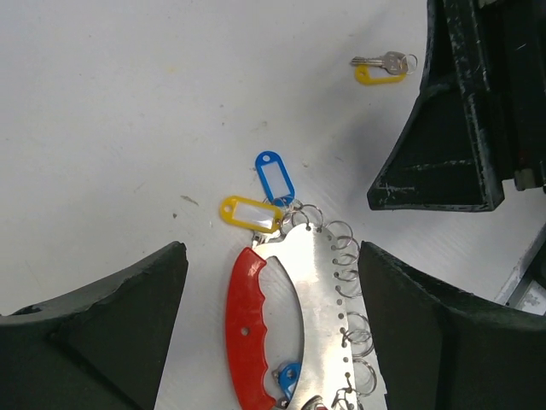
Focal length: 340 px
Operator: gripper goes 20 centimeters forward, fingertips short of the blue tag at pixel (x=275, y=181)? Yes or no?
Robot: no
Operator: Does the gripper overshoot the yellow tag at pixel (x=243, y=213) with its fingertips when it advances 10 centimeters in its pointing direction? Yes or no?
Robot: yes
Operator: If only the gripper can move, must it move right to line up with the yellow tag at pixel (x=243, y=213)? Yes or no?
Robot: no
